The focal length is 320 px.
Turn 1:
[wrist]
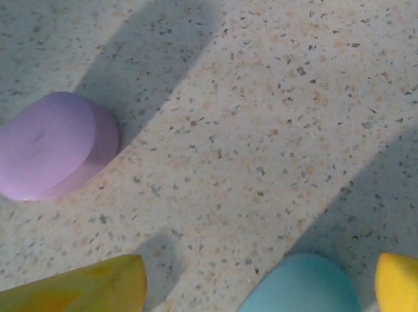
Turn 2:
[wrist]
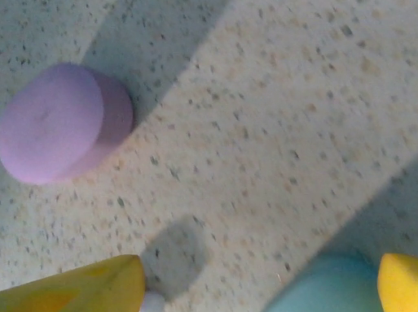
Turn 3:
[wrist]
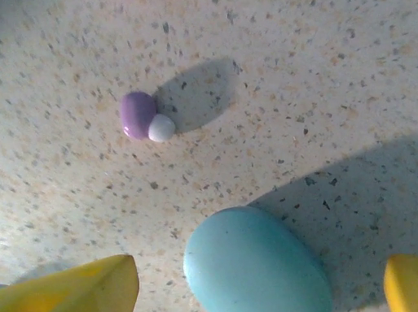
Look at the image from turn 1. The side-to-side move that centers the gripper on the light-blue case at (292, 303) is 12 millimetres to the right.
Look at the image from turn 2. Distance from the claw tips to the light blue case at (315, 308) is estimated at 26 millimetres.
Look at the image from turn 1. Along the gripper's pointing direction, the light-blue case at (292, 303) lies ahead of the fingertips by 13 millimetres.
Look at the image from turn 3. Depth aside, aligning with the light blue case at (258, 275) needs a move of 0 millimetres to the left and 16 millimetres down.
